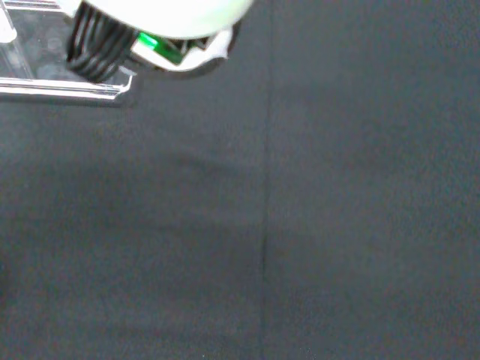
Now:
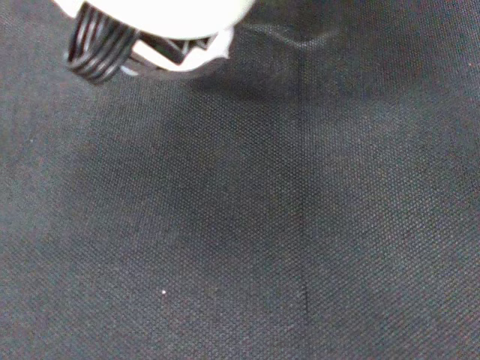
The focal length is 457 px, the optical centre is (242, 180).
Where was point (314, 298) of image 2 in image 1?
out of view
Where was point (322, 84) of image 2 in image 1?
[274, 254]
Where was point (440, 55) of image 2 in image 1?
[328, 243]
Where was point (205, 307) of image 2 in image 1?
out of view
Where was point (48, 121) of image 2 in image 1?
[142, 265]
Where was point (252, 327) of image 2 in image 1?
out of view
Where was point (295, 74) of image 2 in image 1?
[262, 247]
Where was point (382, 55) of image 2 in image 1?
[302, 241]
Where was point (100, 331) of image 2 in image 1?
out of view
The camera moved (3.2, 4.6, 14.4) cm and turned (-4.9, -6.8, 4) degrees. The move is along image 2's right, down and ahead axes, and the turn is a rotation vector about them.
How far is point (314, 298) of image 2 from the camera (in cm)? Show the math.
Same point in image 1: out of view, so can't triangulate
Depth by eye: about 10.3 cm
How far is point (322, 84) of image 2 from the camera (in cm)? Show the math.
Same point in image 1: (274, 254)
Lens distortion: small
Without the rotation = (274, 254) rotated by (4.9, 6.8, -4) degrees = (332, 211)
Parallax in y = 211 - 84 = 127 px
Pixels from centre = 211 - 180 = 31 px
Depth = (focal length * move down - pixels from centre * move ahead) / parallax = (457 * 4.6 - 31 * 14.4) / 127 = (2102.2 - 446.4) / 127 = 1655.8 / 127 = 13.0 cm
